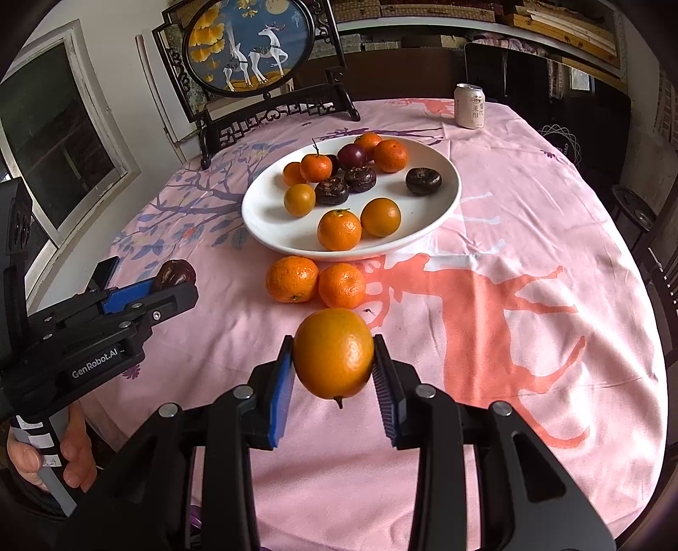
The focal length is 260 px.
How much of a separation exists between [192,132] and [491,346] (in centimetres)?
176.6

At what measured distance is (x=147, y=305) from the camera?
4.69 inches

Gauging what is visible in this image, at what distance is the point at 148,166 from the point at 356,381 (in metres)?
1.569

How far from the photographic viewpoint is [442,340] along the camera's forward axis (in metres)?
0.176

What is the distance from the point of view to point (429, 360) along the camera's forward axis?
0.559ft

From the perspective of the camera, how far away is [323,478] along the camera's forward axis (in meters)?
0.128

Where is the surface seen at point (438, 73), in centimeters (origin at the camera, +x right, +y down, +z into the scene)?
(45.6, -89.7, 82.2)

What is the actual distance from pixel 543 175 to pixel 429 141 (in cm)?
19.7

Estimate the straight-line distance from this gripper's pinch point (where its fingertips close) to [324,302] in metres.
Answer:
0.093

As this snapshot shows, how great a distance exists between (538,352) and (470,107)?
1.504 feet

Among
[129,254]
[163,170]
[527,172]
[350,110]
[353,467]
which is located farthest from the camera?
[163,170]

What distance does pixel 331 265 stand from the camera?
0.746ft

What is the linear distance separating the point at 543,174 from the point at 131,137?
1637 mm

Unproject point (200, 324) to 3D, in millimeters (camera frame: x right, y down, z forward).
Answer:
(-135, 47, 233)

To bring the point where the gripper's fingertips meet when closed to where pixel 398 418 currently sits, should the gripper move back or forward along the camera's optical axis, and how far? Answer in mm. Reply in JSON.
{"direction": "back", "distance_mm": 61}

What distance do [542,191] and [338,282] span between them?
0.302 m

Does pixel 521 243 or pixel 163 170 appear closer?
pixel 521 243

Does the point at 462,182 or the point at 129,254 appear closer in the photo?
the point at 462,182

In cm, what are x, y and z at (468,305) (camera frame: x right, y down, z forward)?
(10.6, 2.3, 18.9)

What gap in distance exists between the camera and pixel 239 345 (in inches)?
8.23

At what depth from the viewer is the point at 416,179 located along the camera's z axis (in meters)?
0.269

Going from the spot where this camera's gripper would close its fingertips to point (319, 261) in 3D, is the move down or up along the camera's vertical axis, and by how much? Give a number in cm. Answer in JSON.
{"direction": "up", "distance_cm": 5.0}

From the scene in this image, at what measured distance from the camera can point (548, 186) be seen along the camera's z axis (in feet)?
0.834

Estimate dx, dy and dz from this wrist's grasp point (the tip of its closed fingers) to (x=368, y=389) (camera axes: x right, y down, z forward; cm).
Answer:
(2.2, 4.1, 3.8)

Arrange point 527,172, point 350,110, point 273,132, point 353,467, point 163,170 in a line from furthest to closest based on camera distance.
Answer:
point 163,170 → point 273,132 → point 350,110 → point 527,172 → point 353,467

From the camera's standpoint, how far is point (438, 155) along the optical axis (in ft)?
0.945

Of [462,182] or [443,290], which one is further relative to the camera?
[462,182]
